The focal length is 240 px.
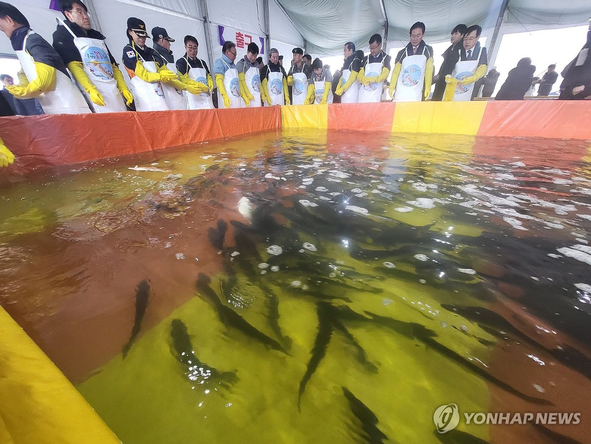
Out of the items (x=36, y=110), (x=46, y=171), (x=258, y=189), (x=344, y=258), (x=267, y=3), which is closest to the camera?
(x=344, y=258)

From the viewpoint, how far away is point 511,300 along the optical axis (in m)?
0.79

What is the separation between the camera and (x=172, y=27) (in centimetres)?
622

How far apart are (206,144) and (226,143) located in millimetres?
299

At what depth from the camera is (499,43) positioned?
7.43m

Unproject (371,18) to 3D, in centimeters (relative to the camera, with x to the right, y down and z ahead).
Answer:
(273, -729, 865)

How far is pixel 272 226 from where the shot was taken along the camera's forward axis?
1275 millimetres

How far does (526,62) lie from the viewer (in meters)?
4.61

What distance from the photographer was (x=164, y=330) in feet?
2.34

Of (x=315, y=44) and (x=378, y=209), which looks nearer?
(x=378, y=209)

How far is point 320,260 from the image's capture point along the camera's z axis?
1000mm

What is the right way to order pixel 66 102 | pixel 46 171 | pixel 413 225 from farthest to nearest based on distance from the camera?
pixel 66 102, pixel 46 171, pixel 413 225

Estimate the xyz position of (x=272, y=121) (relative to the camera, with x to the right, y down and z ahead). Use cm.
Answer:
(-51, -224, 538)

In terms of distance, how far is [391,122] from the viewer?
4.42 m

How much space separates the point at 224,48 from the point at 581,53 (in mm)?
5920

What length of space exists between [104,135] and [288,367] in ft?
10.7

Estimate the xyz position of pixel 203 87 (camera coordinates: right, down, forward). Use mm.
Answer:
(-1679, -2439, 4391)

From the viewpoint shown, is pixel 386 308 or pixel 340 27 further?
pixel 340 27

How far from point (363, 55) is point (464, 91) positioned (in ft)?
7.41

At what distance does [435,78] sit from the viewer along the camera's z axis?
204 inches

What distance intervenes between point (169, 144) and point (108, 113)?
790 mm

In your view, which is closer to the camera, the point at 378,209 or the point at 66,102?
the point at 378,209

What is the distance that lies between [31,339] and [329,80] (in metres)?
8.32
